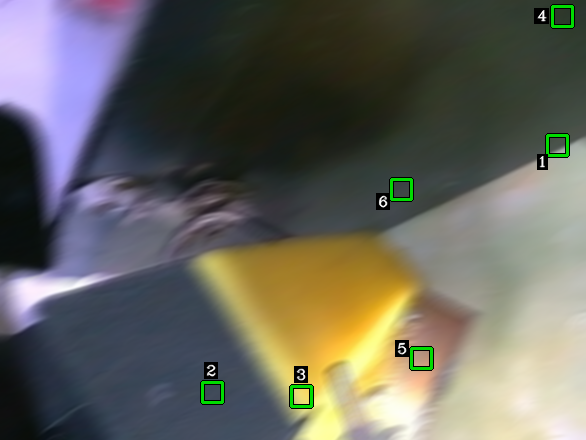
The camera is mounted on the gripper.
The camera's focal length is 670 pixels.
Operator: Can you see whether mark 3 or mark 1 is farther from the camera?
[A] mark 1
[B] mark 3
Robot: A
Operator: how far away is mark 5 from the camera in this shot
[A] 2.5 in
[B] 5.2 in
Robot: B
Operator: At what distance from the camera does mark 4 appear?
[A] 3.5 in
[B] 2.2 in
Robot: A
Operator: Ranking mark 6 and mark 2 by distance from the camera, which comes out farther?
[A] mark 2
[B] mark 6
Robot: B
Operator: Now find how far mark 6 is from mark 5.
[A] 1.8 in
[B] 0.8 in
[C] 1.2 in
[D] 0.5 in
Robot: A
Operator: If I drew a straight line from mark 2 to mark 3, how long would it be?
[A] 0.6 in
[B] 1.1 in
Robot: A
